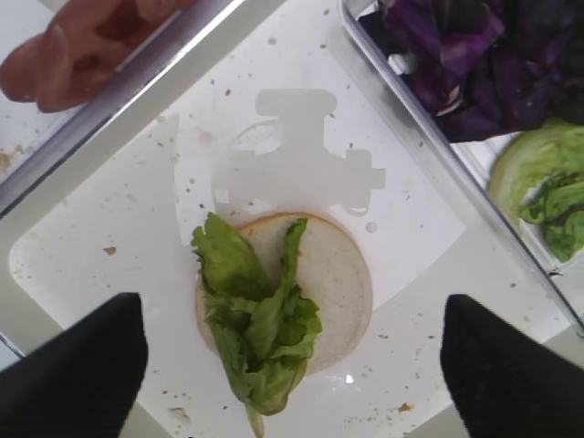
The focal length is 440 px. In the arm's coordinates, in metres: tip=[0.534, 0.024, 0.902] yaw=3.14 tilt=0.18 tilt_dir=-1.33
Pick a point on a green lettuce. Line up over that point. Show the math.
Green lettuce: pixel (266, 328)
Going straight down, the gripper lands at: (301, 227)
Error right in the image ~ -0.015 m
Error up in the image ~ -0.044 m
Image right, in the arm's axes = (cos(yaw), sin(yaw)) = (cos(3.14), sin(3.14)) = (-1.000, 0.002)
Image up, in the arm's axes = (-sin(yaw), cos(yaw)) = (-0.002, -1.000)
Move = error right * image right + error up * image up = -0.015 * (-1.000, 0.002) + (-0.044) * (-0.002, -1.000) = (0.015, 0.044) m
Target = tip + move = (0.534, 0.024) + (0.015, 0.044) = (0.549, 0.068) m
Distance to move = sqrt(0.015**2 + 0.044**2) = 0.046 m
Lined up before the move (within 0.02 m)? 0.046 >= 0.02, so no
